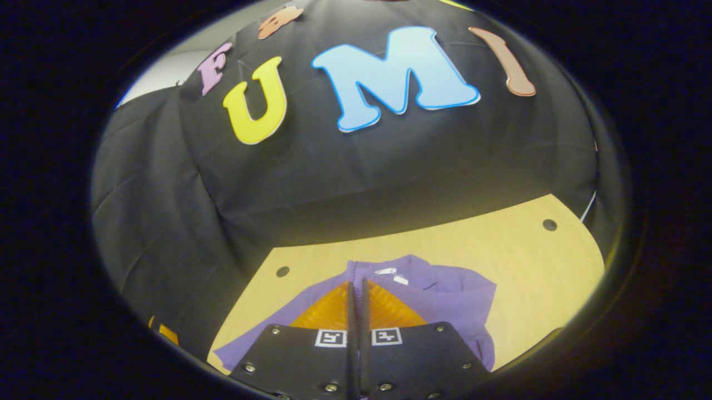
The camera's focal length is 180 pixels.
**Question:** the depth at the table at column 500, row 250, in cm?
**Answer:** The camera is 30.1 centimeters from the table at column 500, row 250.

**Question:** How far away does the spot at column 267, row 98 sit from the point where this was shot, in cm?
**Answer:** I'd say 38.8 centimeters.

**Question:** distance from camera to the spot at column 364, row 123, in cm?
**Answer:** The spot at column 364, row 123 sits about 38.2 centimeters away.

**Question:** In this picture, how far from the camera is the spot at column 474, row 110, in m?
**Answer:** The spot at column 474, row 110 sits about 0.289 meters away.

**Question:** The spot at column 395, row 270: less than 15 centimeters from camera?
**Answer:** nope

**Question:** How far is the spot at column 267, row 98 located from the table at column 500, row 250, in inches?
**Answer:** approx 30.3 inches

